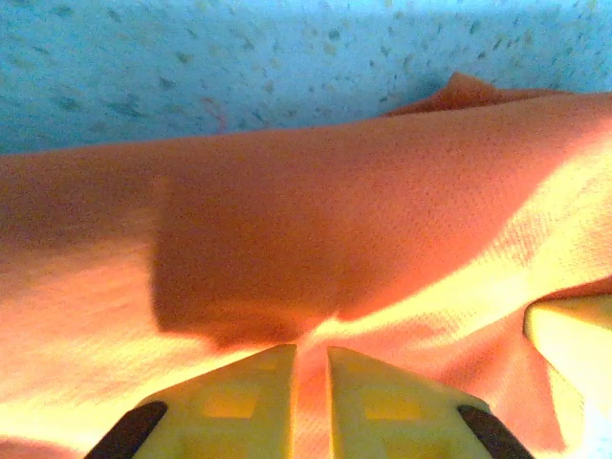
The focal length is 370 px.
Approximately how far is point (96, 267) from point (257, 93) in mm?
53

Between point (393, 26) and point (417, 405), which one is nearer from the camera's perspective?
point (417, 405)

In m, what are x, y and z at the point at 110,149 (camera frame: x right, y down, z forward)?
(-0.041, -0.017, 0.078)

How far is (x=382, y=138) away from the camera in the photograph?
0.082m

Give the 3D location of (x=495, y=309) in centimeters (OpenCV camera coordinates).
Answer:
(5.7, 2.4, 11.2)

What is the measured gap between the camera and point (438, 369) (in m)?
0.114

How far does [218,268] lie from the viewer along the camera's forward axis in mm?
81

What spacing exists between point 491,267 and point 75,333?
101 mm

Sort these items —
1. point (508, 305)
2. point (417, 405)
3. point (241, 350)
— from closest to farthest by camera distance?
point (417, 405), point (241, 350), point (508, 305)

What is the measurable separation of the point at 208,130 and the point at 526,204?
0.267ft

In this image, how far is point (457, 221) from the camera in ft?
0.293

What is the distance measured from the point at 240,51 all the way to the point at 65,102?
40 mm

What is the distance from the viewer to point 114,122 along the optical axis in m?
0.083

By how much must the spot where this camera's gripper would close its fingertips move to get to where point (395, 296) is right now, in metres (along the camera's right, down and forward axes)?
(0.021, -0.017, 0.001)

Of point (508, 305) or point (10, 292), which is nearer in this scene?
point (10, 292)

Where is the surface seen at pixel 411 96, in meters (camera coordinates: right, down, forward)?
(0.030, -0.037, 0.104)

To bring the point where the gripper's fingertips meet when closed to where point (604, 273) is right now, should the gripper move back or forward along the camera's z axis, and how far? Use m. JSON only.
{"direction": "forward", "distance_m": 0.022}

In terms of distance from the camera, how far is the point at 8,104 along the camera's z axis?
0.076m

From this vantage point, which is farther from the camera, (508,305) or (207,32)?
(508,305)

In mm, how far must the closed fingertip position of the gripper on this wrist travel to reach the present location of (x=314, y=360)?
5

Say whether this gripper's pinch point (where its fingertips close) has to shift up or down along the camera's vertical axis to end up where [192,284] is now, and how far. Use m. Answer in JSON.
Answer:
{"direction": "up", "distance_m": 0.022}

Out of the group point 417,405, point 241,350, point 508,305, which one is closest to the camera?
point 417,405

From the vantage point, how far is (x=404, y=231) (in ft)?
0.281

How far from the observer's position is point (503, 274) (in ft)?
0.337

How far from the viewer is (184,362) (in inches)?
3.39

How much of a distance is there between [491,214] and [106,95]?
94 mm
